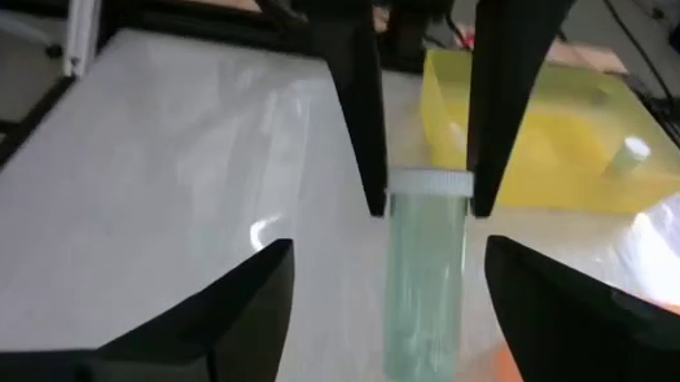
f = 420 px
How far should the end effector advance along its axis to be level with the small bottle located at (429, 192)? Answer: About 0.021 m.
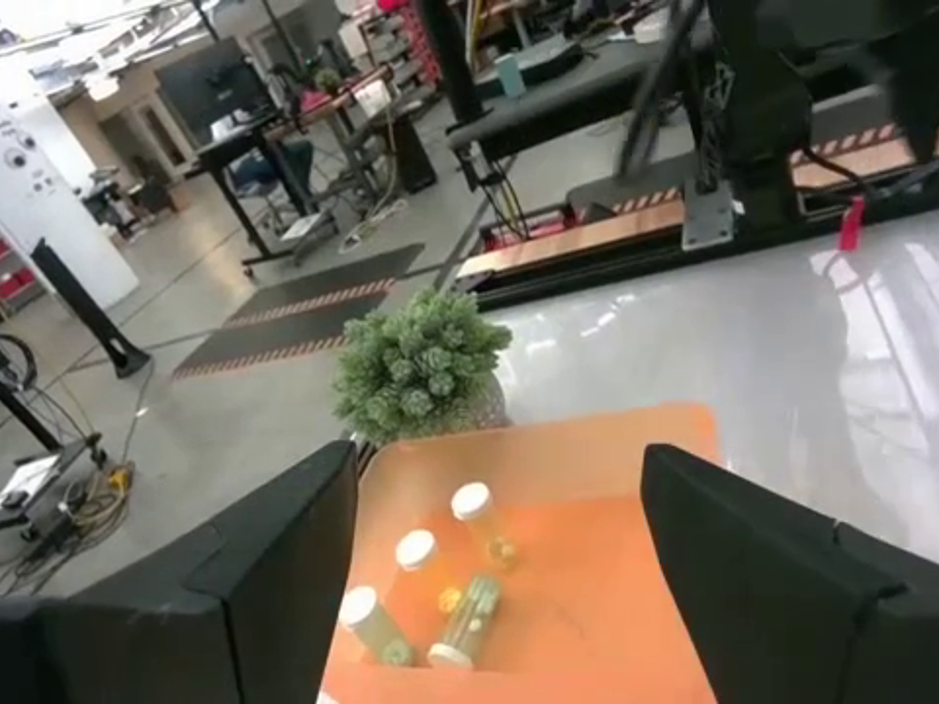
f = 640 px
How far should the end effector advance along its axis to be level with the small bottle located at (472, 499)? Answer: About 0.263 m.
